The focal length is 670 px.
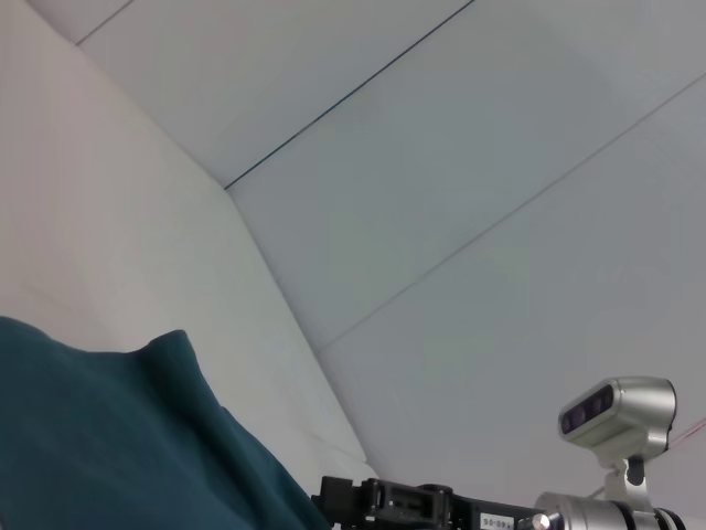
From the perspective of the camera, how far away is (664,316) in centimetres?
86.3

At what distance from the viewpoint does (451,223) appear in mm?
1047

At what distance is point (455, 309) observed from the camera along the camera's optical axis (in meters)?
0.985

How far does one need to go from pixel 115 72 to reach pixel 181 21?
4.66 inches

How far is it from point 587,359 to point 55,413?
0.698 metres

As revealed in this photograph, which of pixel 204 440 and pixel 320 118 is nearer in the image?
pixel 204 440

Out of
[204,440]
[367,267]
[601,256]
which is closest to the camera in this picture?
[204,440]

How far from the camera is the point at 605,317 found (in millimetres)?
893

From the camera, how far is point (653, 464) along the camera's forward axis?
792 mm

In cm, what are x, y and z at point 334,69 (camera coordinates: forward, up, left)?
(114.7, 34.2, 1.9)

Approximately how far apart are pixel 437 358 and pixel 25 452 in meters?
0.699

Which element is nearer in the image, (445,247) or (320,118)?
(445,247)

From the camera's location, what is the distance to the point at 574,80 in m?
1.060

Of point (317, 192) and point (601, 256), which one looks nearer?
point (601, 256)

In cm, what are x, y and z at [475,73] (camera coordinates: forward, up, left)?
(112.9, 32.8, -21.7)

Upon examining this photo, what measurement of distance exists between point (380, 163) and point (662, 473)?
62.8 cm

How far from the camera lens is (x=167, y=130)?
1.075 m

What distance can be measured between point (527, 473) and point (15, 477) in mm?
677

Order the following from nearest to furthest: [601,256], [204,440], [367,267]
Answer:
[204,440] → [601,256] → [367,267]

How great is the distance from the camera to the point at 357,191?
1.137 m

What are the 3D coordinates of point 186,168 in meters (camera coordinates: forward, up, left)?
(1.053, 0.159, 0.248)

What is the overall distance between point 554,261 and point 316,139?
48.2cm

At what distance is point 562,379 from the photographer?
880 millimetres
